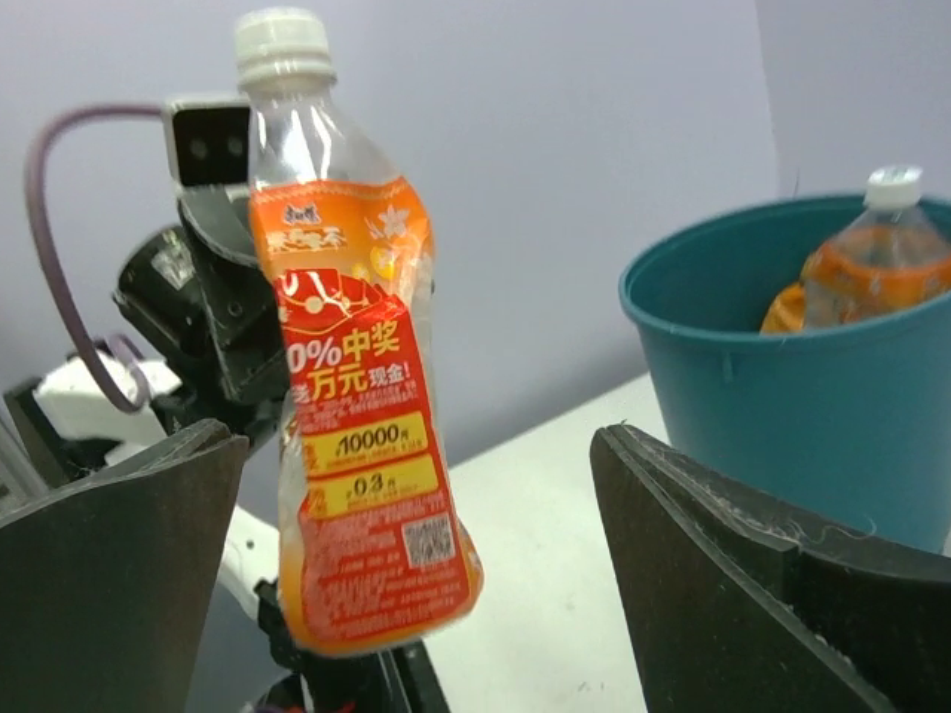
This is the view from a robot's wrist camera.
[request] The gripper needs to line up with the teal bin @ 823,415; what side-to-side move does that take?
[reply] right: 25.8 centimeters
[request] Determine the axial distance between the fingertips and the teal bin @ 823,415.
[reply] 15.3 centimeters
